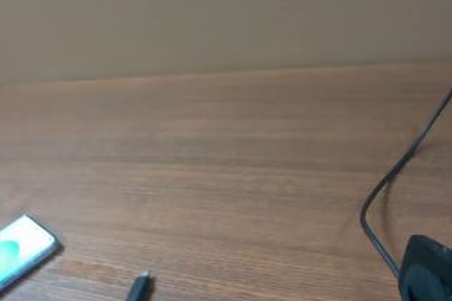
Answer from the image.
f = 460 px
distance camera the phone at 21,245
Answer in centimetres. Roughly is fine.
41
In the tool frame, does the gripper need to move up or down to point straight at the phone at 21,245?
down
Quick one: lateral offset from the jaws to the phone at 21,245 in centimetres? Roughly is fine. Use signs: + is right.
-14
